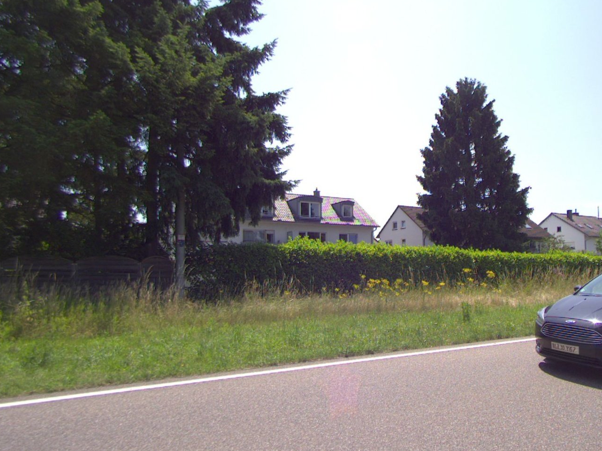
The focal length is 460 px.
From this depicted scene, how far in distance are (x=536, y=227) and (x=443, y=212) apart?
132 ft

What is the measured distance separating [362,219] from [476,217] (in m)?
21.5

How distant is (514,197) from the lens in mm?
31553

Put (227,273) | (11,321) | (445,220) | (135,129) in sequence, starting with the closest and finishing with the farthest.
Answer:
(11,321) → (135,129) → (227,273) → (445,220)

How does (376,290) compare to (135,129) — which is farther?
(135,129)

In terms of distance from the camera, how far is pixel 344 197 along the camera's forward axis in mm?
52256

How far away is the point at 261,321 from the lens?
9.60 metres

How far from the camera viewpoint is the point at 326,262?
1881 cm

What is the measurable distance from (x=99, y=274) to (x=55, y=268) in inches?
47.2

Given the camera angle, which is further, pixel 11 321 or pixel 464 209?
pixel 464 209

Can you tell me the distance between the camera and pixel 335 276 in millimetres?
18847

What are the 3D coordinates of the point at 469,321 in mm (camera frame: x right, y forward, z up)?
(3426, 8974, -1881)

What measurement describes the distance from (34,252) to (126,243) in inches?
100

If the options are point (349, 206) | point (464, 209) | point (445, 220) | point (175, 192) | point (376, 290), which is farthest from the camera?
point (349, 206)

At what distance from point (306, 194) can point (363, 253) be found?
30.3m

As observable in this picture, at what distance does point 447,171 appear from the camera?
33201 mm

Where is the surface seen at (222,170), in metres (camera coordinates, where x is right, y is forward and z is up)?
(-2.55, 15.97, 1.73)

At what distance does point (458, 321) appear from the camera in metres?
9.73

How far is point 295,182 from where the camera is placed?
17.7m

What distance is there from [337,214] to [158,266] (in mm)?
35464

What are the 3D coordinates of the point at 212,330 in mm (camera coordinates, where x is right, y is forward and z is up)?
(-1607, 8735, -1871)

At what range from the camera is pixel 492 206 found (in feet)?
107
